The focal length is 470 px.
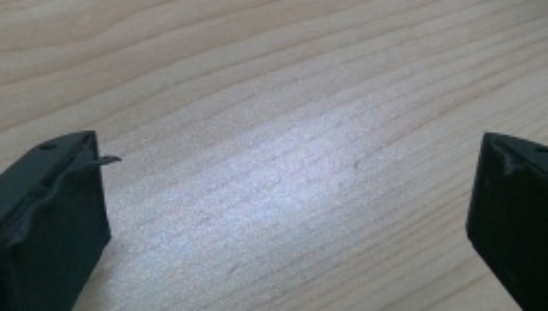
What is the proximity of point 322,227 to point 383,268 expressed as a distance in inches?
0.79

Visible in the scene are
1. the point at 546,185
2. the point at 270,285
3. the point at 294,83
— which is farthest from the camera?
the point at 294,83

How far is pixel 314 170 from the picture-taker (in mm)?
139

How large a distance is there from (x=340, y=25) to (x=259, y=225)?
85 millimetres

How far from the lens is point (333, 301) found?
0.12 metres

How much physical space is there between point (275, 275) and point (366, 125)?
0.195 ft

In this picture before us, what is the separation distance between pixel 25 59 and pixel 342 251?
0.337 feet

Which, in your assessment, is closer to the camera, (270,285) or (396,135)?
(270,285)

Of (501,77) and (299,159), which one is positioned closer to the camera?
(299,159)

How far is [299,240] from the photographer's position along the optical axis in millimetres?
126

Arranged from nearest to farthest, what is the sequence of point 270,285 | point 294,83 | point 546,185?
point 546,185, point 270,285, point 294,83

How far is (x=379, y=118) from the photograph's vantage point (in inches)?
6.12

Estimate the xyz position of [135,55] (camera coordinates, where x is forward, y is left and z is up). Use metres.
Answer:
(0.141, 0.042, 0.030)

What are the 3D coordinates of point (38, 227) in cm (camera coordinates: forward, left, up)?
(6.9, 3.6, -1.1)

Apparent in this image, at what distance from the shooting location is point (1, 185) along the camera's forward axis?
0.238ft

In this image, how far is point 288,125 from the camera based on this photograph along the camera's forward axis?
144mm

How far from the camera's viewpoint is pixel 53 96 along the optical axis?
0.416 ft

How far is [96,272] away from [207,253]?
0.03 m

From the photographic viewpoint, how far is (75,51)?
0.446 feet

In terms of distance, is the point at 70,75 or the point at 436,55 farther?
the point at 436,55

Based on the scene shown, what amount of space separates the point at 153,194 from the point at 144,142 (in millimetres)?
16

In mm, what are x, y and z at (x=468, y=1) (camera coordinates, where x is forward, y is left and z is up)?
(202, -82, 65)

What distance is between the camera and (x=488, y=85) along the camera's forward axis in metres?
0.18
